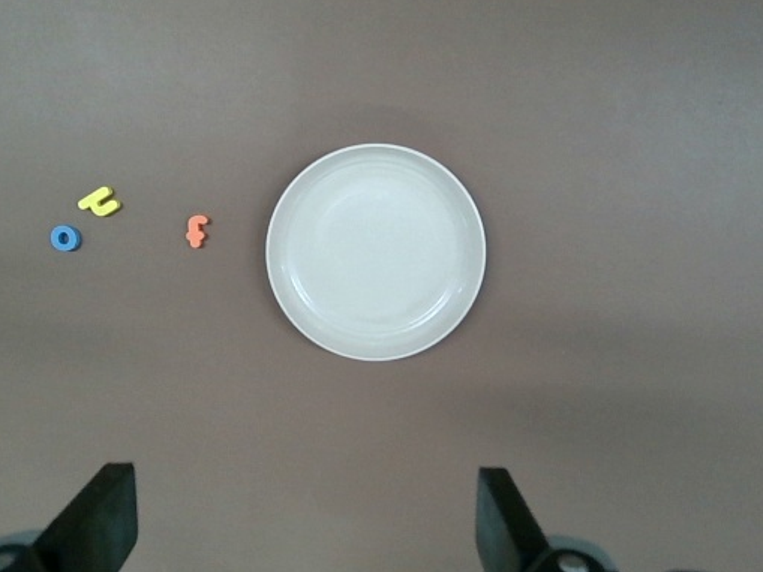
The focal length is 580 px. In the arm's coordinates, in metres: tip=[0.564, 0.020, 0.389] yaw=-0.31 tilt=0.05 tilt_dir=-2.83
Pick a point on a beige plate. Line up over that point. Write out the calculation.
Beige plate: at (377, 252)
Where the gripper would land: (351, 272)
Error right in the image ≈ 0.023 m
Error up in the image ≈ 0.019 m
Image right, in the arm's axes = (cos(yaw), sin(yaw)) = (cos(-0.31), sin(-0.31)) = (0.952, -0.305)
Image up, in the arm's axes = (-sin(yaw), cos(yaw)) = (0.305, 0.952)
Move = error right × image right + error up × image up = 0.023 × (0.952, -0.305) + 0.019 × (0.305, 0.952) = (0.028, 0.011) m
Target = tip + move = (0.564, 0.020) + (0.028, 0.011) = (0.592, 0.031) m
Length of the move = √(0.028² + 0.011²) = 0.030 m
Lined up before the move (within 0.02 m)? 0.030 ≥ 0.02, so no
